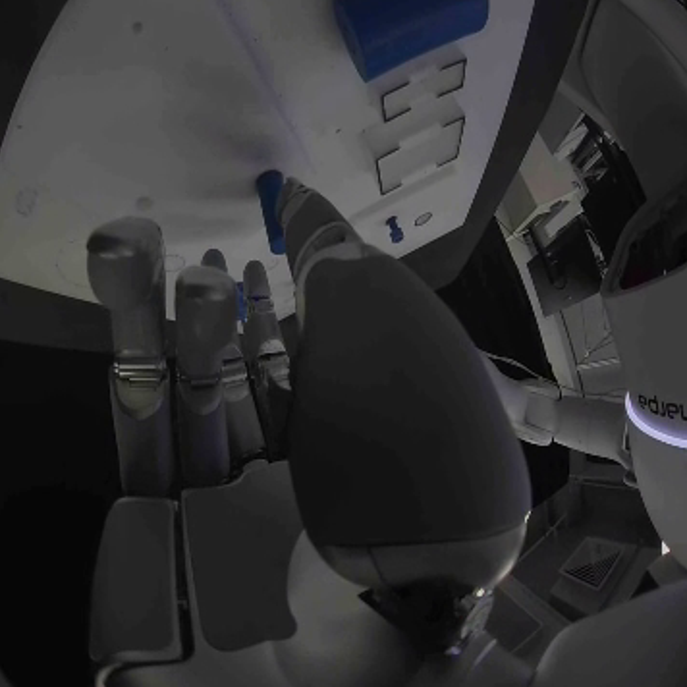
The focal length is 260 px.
Subtracting the depth of pixel x=508, y=118 from that of pixel x=456, y=294 gives 1.164 metres.
Measured from the camera, the closer of pixel x=273, y=33 and pixel x=485, y=114 is pixel x=273, y=33.
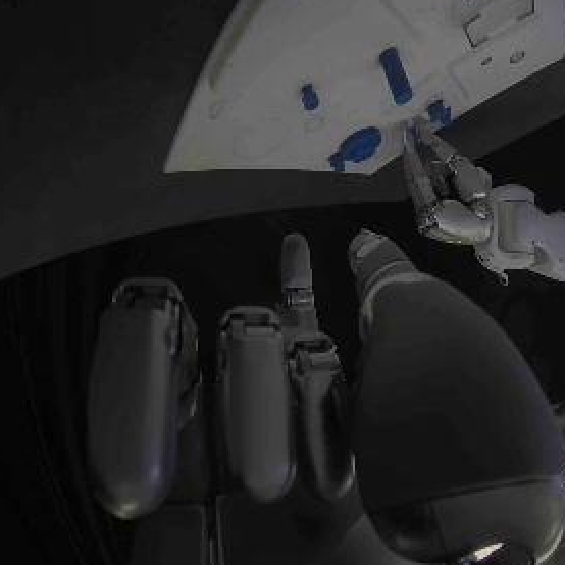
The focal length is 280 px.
Measured from the camera, the closer of pixel x=461, y=23 and pixel x=415, y=72 is pixel x=461, y=23.
